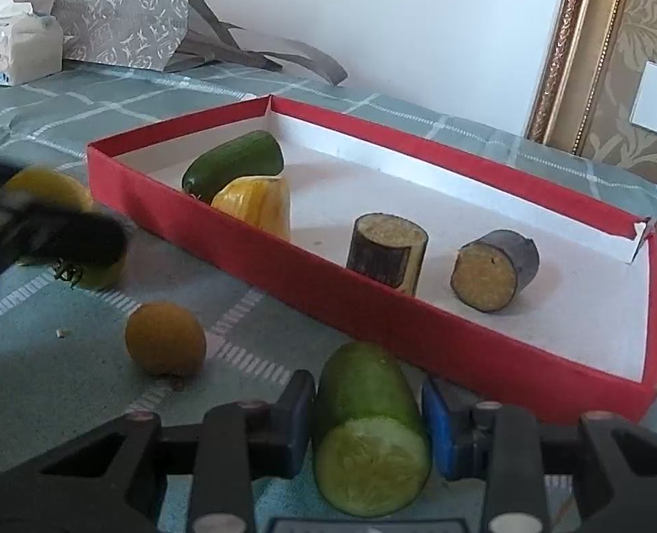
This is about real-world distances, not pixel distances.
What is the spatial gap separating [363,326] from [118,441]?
0.137 metres

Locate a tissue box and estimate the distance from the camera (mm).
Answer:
(7, 48), 455 mm

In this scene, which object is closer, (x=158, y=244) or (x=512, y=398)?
(x=512, y=398)

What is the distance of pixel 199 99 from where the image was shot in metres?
0.490

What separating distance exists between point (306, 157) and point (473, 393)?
0.244 meters

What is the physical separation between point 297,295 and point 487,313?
0.309 ft

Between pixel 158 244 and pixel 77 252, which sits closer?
pixel 77 252

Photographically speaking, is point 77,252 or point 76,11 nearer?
point 77,252

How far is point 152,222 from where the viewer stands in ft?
0.844

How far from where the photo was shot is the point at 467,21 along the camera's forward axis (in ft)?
2.211

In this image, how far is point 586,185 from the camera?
1.528ft

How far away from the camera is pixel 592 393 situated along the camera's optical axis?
0.162 m

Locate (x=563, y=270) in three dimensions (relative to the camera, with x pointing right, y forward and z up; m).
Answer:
(0.143, 0.285, -0.003)

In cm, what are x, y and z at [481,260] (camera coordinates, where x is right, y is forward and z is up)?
(7.2, 23.1, 0.3)

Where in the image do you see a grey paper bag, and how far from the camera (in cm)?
(126, 17), 54.1 cm

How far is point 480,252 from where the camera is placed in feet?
0.763

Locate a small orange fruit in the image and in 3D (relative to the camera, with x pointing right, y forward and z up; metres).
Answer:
(165, 339), at (-0.058, 0.173, -0.026)

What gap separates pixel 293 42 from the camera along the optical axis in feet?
1.994

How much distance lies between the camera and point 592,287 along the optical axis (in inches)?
10.75

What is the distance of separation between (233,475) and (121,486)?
1.7cm
